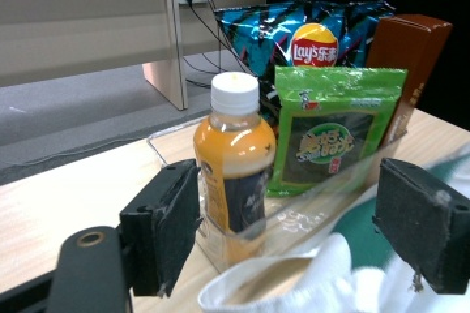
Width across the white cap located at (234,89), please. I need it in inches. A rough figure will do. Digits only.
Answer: 1
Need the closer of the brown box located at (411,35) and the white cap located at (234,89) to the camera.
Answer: white cap
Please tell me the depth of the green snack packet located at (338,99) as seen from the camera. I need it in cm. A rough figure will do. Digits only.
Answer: 25
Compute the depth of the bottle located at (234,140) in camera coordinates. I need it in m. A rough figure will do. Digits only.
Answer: 0.18
